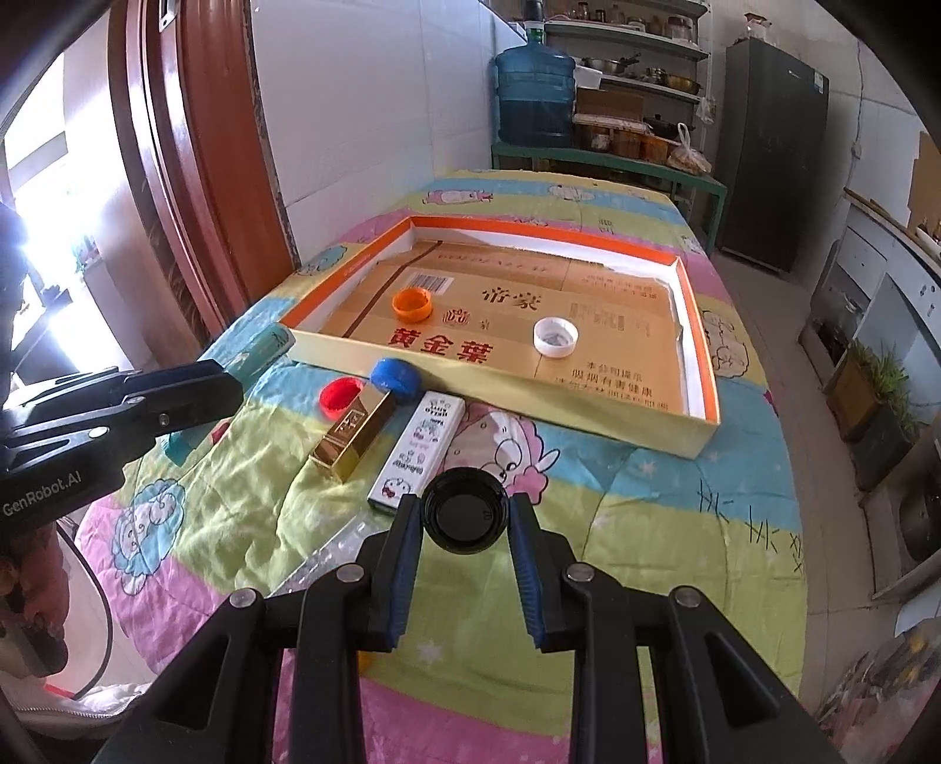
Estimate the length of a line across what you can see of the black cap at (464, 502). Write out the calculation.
Actual size ≈ 3.1 cm
Edges: (464, 467), (464, 555)
Apparent size = 555 − 467 = 88 px
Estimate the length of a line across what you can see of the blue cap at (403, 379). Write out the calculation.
Actual size ≈ 3.1 cm
Edges: (373, 367), (421, 387)
Apparent size = √((421 − 373)² + (387 − 367)²) = 52 px
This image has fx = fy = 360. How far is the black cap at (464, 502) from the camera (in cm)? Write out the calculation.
Depth = focal length × actual size ÷ apparent size = 360 × 3.1 ÷ 88 = 12.7 cm
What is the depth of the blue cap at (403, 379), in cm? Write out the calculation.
Depth = focal length × actual size ÷ apparent size = 360 × 3.1 ÷ 52 = 21.5 cm
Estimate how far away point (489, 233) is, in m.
0.356
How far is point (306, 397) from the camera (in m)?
0.233
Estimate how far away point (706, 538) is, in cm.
15.2
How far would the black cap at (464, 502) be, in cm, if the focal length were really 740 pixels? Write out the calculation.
Depth = focal length × actual size ÷ apparent size = 740 × 3.1 ÷ 88 = 26.1 cm
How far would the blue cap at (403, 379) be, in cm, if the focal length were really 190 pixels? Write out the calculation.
Depth = focal length × actual size ÷ apparent size = 190 × 3.1 ÷ 52 = 11.3 cm
